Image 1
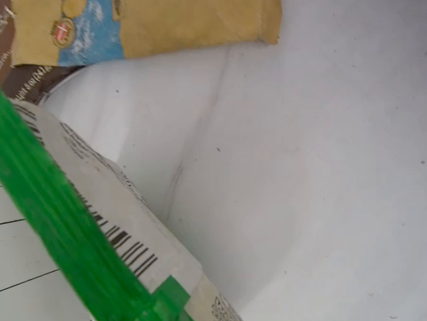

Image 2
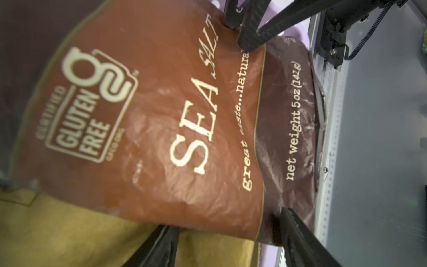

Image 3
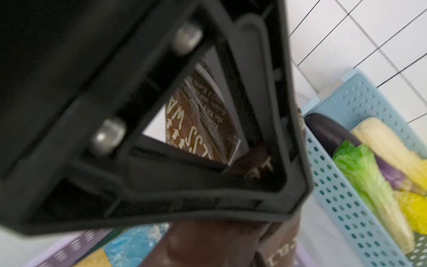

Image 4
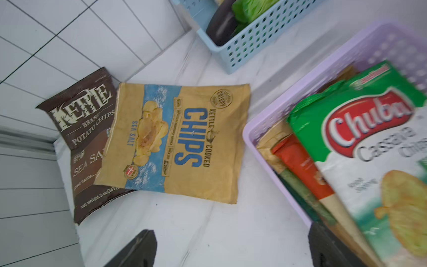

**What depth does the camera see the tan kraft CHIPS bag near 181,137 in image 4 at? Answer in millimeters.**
327 millimetres

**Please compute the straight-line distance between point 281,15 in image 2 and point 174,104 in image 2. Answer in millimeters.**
89 millimetres

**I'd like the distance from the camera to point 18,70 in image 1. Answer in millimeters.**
343 millimetres

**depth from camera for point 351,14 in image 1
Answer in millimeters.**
239 millimetres

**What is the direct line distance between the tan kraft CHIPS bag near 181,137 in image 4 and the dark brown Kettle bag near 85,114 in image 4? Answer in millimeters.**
257 millimetres

